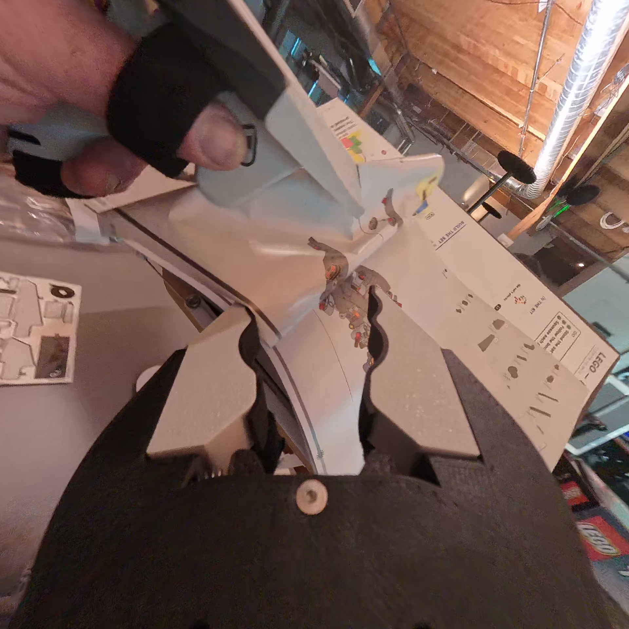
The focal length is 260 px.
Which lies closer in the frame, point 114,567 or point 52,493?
point 114,567

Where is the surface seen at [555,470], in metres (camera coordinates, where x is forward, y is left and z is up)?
(0.298, -0.272, -0.176)

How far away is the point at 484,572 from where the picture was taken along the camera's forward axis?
41mm

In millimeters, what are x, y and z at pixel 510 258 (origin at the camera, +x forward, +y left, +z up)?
(292, -217, 62)

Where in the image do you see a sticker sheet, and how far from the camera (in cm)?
[34, 333], 29.3 cm

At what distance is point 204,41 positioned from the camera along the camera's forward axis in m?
0.073

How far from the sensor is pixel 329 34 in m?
4.905

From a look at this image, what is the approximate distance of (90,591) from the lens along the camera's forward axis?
39 millimetres

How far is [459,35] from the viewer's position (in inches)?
160.69

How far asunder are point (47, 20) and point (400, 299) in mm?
222

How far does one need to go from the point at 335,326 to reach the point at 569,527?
0.151m

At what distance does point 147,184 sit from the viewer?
8.80 inches

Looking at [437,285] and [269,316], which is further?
[437,285]

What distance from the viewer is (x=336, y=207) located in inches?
5.41

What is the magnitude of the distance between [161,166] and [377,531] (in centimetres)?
12.5

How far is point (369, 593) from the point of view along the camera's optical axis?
39 mm

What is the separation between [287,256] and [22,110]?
0.102 metres
